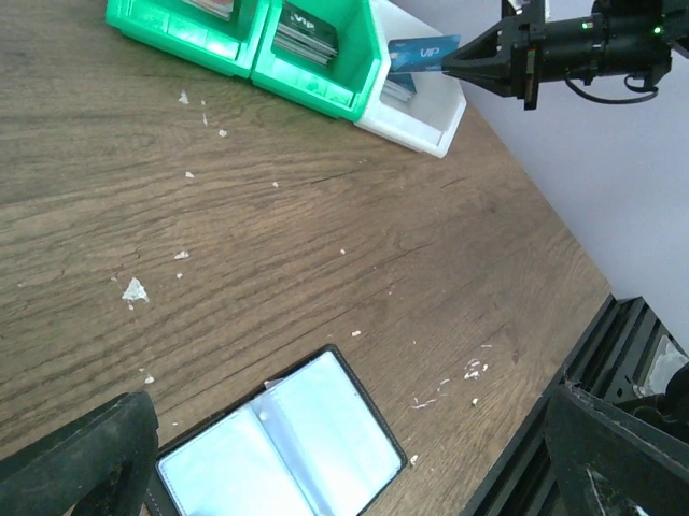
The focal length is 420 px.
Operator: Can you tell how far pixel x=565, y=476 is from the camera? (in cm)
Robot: 8.7 cm
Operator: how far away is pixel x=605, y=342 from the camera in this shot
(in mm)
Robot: 556 mm
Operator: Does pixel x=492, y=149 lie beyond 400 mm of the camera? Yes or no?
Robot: yes
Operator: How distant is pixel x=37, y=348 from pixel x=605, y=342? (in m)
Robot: 0.611 m
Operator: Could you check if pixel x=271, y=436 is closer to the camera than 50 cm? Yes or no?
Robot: yes
